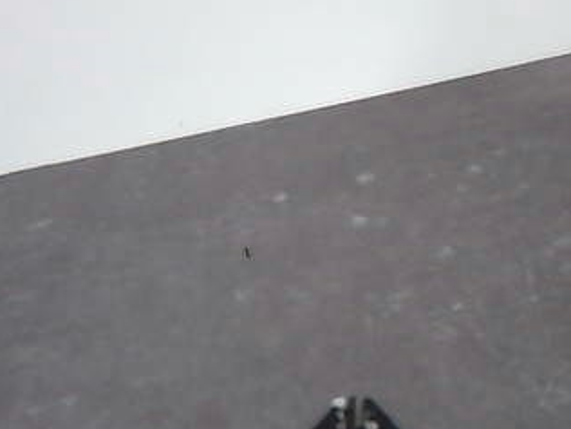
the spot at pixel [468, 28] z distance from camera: 77 cm.
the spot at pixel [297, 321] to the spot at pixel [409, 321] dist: 6 cm.
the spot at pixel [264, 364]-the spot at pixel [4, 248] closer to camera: The spot at pixel [264, 364].
